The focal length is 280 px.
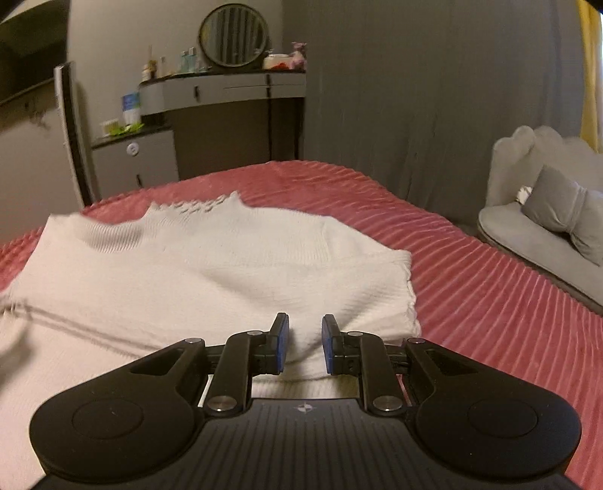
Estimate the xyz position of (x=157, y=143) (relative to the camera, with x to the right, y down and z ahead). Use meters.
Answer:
(-0.632, -0.487, 1.019)

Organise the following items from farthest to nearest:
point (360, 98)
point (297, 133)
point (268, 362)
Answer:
1. point (297, 133)
2. point (360, 98)
3. point (268, 362)

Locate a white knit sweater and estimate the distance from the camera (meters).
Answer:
(211, 264), 0.239 meters

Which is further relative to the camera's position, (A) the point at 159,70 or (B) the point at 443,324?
(A) the point at 159,70

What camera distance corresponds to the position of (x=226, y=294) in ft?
0.627

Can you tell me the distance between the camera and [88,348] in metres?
0.158

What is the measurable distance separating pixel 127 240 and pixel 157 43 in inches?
54.86

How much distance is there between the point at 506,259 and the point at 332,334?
0.990ft

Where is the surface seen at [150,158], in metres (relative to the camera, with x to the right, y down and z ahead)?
(-0.669, -0.423, 1.034)

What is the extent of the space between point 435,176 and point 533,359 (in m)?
0.911

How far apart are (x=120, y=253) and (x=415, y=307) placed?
292mm

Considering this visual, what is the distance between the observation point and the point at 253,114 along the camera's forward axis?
152.0 cm

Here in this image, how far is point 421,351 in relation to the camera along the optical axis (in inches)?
3.18

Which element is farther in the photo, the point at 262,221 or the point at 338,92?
the point at 338,92

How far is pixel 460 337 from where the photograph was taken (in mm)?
187

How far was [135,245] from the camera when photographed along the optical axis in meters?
0.266

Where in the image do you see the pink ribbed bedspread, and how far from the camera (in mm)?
(490, 302), 220 mm

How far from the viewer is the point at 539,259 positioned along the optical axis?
0.417 m

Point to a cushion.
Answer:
[550,211]

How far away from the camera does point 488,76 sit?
2.024 ft
